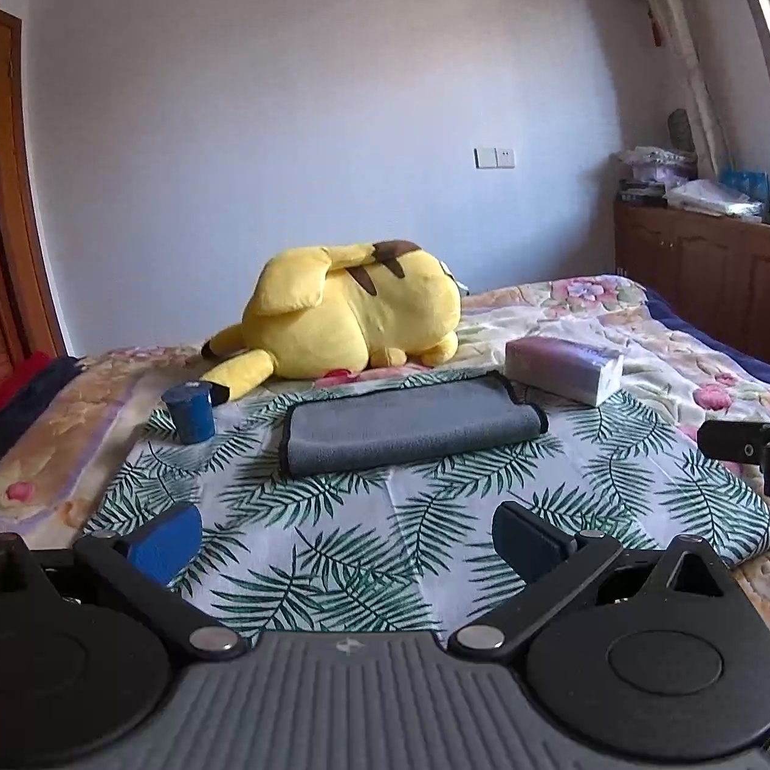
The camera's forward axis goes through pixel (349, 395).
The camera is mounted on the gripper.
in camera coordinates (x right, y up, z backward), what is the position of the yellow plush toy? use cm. 0.1, 13.0, -72.3
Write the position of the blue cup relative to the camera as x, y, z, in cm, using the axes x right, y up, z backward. -19.3, -1.3, -52.3
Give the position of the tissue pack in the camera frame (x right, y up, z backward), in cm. 26.8, 4.4, -52.5
